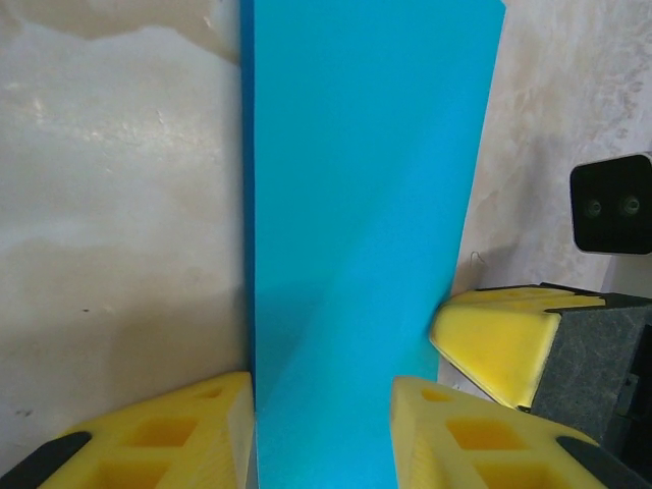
| the point at (436, 239) camera depth | 14.0 centimetres |
| lens-to-point at (583, 442) distance | 6.3 centimetres |
| the point at (168, 24) depth value | 6.1 centimetres |
| nearer item, the point at (116, 242) vs the point at (433, 96) | the point at (116, 242) |
| depth at the point at (464, 207) | 14.9 centimetres |
